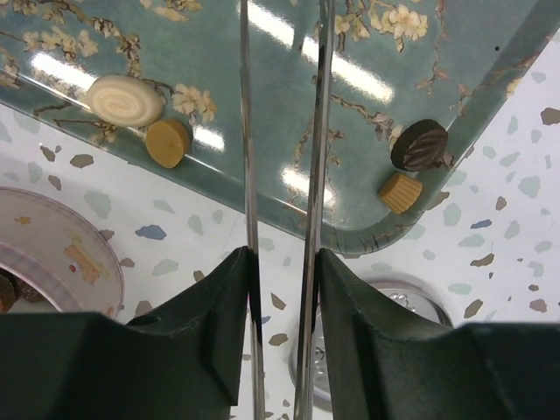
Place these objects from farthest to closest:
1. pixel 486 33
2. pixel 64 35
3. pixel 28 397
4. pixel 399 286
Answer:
pixel 399 286 > pixel 486 33 > pixel 64 35 > pixel 28 397

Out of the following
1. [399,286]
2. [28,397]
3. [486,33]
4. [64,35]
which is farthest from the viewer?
[399,286]

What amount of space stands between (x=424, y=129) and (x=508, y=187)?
0.09 m

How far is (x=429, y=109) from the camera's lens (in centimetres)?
21.2

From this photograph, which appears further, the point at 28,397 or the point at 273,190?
the point at 273,190

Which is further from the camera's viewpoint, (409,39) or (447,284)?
(447,284)

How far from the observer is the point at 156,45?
0.18 metres

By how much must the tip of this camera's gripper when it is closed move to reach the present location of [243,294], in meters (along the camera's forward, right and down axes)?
(-0.024, -0.014, 0.011)

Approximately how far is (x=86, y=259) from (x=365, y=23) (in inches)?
8.31

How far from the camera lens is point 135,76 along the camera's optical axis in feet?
0.61

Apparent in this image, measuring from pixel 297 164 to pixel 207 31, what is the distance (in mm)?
90

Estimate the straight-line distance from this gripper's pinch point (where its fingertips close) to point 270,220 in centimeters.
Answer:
7.2

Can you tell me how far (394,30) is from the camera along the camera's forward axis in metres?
0.19

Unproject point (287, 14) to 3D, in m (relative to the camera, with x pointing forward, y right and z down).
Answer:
(0.182, 0.000, -0.107)

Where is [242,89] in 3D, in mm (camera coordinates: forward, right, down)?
(193, -25, -70)

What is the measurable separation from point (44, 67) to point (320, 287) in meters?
0.18

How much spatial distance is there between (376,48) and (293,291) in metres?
0.17

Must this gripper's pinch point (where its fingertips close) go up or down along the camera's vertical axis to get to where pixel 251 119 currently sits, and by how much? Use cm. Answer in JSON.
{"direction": "up", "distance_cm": 7.4}

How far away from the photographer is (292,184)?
0.22 meters

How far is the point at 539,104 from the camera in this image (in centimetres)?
22.3

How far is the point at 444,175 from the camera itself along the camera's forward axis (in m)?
0.22

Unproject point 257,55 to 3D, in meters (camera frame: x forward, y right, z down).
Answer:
(0.189, -0.016, -0.088)

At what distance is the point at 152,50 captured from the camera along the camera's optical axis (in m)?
0.18

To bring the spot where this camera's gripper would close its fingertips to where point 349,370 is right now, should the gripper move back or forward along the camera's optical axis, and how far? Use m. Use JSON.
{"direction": "back", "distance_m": 0.069}

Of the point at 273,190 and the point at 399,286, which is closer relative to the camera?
the point at 273,190

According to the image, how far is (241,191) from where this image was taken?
0.22 metres
